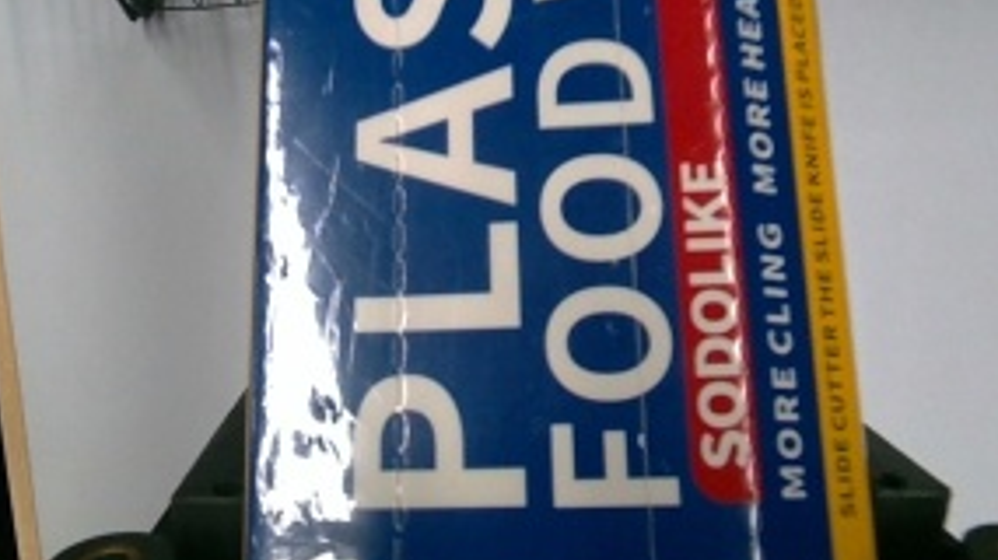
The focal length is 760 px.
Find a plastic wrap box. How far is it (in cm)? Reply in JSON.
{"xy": [551, 362], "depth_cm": 7.1}
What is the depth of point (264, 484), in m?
0.072
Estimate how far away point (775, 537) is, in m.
0.067
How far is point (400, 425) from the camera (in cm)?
7.2
